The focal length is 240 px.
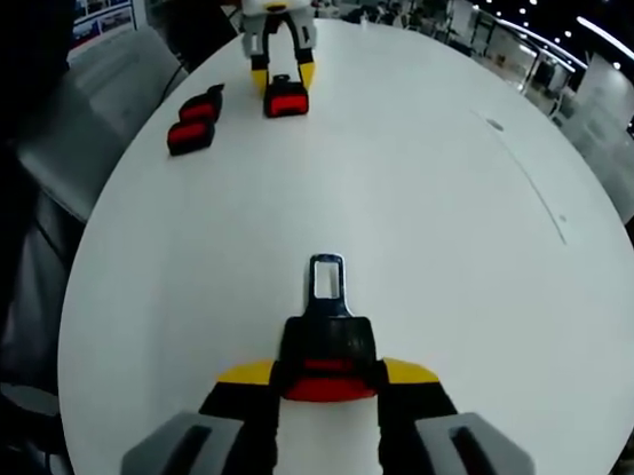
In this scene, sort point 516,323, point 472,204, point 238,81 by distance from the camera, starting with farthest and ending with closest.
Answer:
point 238,81, point 472,204, point 516,323

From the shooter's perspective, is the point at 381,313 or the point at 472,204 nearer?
the point at 381,313

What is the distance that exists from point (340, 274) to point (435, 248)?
3.24 inches

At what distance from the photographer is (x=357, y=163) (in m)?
0.225

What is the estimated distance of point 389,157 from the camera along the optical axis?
23.3 centimetres

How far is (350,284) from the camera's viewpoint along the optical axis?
158 mm

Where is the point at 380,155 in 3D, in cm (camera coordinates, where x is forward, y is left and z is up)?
(23.4, -6.5, 8.6)

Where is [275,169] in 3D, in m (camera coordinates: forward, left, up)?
(0.215, 0.038, 0.063)

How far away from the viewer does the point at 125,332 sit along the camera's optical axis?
12.8cm

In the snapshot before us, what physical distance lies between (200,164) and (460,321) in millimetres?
272

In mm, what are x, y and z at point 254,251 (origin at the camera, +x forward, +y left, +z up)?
(169, 45, -10)

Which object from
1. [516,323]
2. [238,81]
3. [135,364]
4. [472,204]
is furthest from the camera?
[238,81]

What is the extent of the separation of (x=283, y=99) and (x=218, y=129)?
0.284 ft

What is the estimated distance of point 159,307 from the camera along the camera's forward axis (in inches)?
5.59

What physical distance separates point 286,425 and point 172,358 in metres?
0.085

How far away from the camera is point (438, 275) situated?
0.163 m

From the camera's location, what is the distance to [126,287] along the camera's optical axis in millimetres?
147

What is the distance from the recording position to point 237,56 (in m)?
0.473

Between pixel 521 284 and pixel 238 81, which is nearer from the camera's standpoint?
pixel 521 284

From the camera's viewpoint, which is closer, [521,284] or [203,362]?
[203,362]

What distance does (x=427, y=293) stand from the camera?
155mm

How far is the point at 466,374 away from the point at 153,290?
234 millimetres

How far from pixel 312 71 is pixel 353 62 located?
25.5cm
